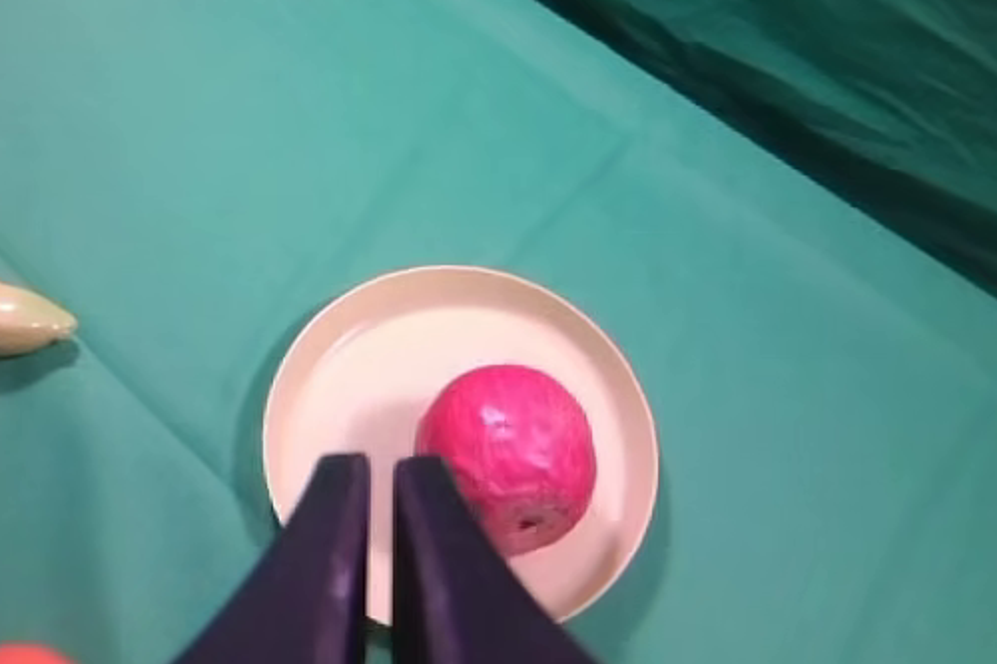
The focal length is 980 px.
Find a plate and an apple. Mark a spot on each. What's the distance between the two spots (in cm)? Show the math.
Plate: at (369, 363), depth ~ 49.4 cm
Apple: at (507, 429), depth ~ 40.1 cm
Offset in the image plane ~ 5.9 cm
Depth offset = 49.4 - 40.1 = 9.3 cm
Straight-line distance = sqrt(offset in the image plane**2 + depth offset**2) = sqrt(5.9**2 + 9.3**2) = 11.0 cm
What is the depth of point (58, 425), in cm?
47.6
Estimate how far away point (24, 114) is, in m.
0.58
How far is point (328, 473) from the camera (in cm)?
10.9
